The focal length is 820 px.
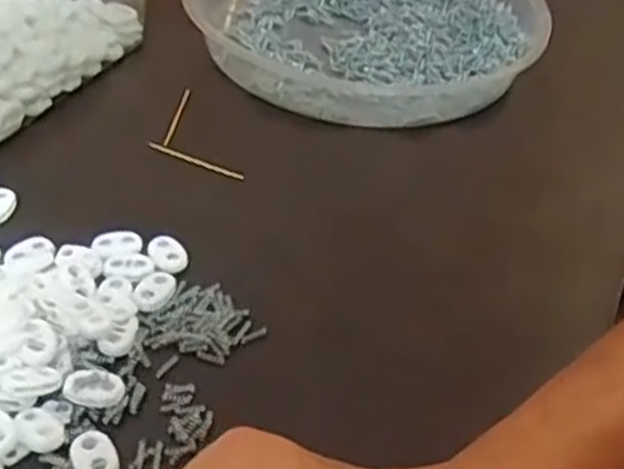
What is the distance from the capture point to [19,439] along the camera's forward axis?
1.002 ft

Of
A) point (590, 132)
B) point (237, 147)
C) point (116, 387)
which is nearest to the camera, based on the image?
point (116, 387)

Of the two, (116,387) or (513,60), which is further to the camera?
(513,60)

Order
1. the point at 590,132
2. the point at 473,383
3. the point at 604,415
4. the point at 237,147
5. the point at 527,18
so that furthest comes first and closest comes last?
the point at 527,18 > the point at 590,132 > the point at 237,147 > the point at 473,383 > the point at 604,415

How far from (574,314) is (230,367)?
0.551 feet

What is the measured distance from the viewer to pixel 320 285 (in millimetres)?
387

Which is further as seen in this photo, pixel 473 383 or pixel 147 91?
pixel 147 91

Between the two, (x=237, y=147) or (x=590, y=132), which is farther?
(x=590, y=132)

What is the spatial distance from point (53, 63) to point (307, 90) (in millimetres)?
144

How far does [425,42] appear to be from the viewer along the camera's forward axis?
53.5cm

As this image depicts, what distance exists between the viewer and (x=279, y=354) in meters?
0.35

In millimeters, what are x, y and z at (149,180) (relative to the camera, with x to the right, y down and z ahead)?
(-85, -28, 439)

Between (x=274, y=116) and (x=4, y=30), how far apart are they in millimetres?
164

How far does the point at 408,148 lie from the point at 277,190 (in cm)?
8.2

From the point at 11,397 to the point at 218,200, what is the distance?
15.0cm

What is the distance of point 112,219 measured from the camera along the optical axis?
407 millimetres

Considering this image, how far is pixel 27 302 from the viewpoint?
34.4cm

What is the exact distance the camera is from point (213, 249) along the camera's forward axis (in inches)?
15.52

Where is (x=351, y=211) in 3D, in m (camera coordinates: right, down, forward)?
(0.021, -0.012, 0.428)

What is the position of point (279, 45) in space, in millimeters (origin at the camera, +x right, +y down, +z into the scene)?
(-21, -124, 544)

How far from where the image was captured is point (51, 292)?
13.84 inches

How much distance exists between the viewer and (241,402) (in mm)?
331

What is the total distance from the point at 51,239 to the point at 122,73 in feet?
0.53
